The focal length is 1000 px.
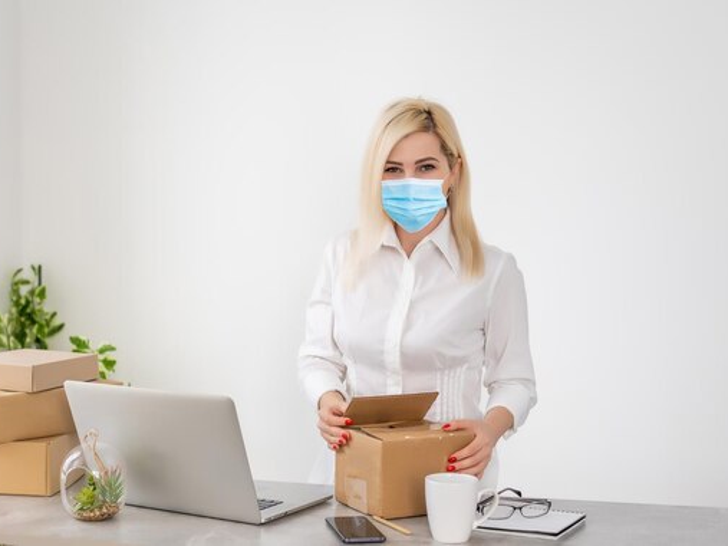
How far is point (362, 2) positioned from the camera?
11.1 feet

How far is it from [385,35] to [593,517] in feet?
6.49

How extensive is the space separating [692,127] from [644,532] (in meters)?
1.73

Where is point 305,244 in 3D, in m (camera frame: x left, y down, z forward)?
(0.21, -0.10, 3.48)

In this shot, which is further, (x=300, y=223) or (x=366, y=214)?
(x=300, y=223)

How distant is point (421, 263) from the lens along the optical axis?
95.5 inches

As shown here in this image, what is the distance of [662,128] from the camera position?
318 centimetres

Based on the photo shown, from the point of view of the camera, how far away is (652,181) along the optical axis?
3.19 meters

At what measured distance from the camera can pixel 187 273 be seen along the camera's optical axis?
359 cm

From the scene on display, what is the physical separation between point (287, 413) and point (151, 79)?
4.24 ft

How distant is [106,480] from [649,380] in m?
1.93

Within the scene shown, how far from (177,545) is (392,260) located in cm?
97

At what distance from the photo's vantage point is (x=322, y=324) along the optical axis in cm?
247

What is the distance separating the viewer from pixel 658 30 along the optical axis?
317 centimetres

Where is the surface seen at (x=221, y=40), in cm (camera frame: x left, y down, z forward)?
(50, -82, 352)

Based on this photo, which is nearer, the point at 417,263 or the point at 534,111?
the point at 417,263

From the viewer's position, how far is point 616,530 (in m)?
1.81

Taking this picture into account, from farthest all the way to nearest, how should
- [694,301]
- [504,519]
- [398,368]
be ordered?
[694,301], [398,368], [504,519]

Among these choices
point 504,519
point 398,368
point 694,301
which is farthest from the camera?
point 694,301

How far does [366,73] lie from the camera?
11.1 feet

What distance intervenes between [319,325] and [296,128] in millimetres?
1181

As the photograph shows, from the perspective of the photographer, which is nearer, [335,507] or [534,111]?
[335,507]

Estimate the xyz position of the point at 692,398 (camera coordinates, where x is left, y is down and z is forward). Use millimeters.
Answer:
(-1036, 396, 3185)
